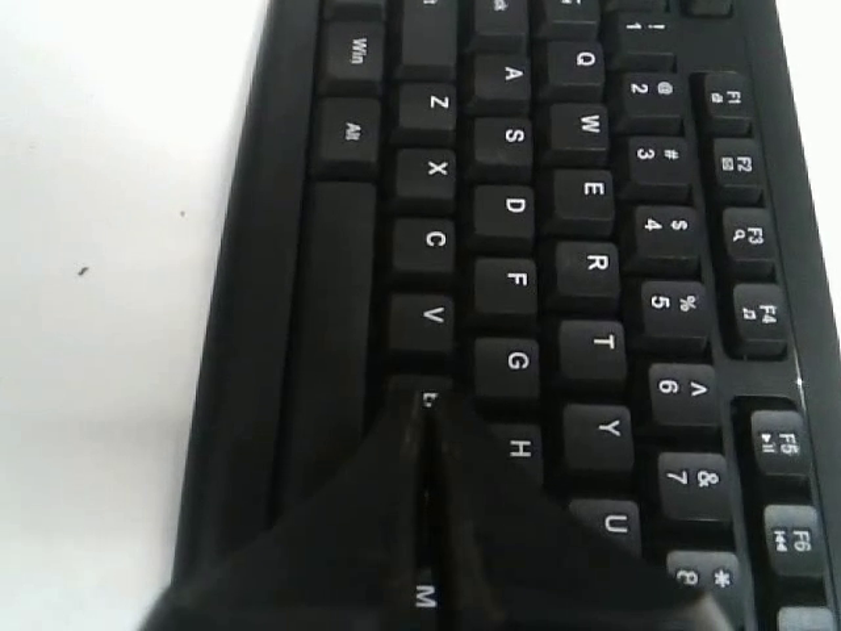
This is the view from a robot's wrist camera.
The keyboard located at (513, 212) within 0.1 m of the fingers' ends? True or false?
true
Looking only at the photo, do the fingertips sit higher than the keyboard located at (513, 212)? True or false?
false
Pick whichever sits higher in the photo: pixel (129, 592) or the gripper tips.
the gripper tips
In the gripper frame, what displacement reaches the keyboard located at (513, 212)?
0.021 m right, 0.037 m up and 0.049 m forward
